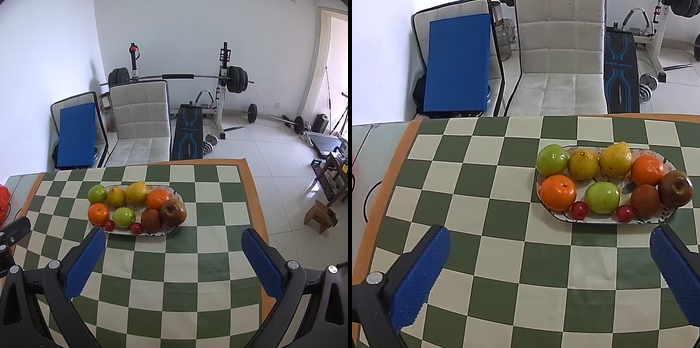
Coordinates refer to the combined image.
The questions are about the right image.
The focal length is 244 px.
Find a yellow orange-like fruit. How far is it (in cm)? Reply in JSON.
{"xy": [582, 164], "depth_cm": 41.3}
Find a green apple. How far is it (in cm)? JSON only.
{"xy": [552, 159], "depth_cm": 41.2}
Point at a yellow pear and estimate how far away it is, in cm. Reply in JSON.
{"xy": [615, 159], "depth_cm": 40.8}
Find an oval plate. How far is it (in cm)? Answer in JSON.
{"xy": [665, 217], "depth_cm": 37.7}
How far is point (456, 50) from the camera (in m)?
0.915
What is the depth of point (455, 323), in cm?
31.2
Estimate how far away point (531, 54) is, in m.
1.065
